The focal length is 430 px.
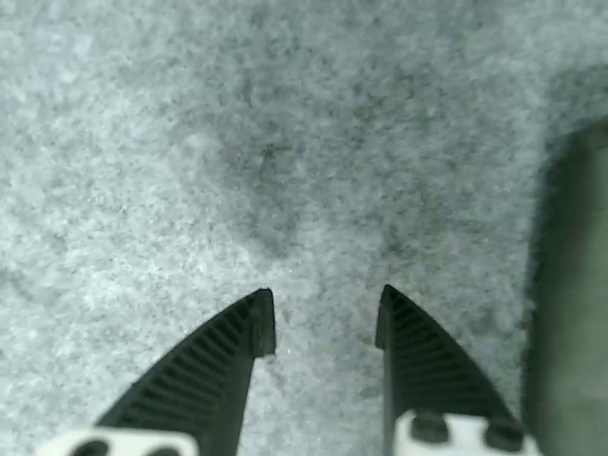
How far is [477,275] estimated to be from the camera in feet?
0.46

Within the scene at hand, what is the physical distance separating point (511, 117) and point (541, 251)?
4.5 centimetres

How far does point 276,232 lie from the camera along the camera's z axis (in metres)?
0.13

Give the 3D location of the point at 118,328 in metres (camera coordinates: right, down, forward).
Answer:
(-0.061, 0.033, 0.143)

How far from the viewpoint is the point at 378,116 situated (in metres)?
0.12

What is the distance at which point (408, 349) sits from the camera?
0.326 feet

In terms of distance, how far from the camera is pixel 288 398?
0.512 ft

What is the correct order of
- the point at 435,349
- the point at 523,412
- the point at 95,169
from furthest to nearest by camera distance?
the point at 523,412 → the point at 95,169 → the point at 435,349

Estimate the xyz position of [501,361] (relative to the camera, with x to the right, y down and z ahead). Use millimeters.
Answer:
(71, 47, 153)

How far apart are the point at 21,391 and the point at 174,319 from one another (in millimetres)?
66

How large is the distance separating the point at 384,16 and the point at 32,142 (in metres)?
0.10

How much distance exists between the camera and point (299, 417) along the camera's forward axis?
16.0cm

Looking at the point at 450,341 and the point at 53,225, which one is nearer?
the point at 450,341

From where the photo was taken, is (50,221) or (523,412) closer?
(50,221)

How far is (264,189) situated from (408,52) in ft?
0.18

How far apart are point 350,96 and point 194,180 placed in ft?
0.17

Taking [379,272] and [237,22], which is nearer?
[237,22]

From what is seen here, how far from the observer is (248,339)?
11.1 cm

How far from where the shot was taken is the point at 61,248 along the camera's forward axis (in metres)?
0.13

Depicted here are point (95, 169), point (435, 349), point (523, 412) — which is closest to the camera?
point (435, 349)

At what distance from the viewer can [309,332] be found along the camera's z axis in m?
0.15

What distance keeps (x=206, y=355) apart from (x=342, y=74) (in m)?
0.08

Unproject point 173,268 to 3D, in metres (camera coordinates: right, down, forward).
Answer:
(-0.041, 0.012, 0.136)
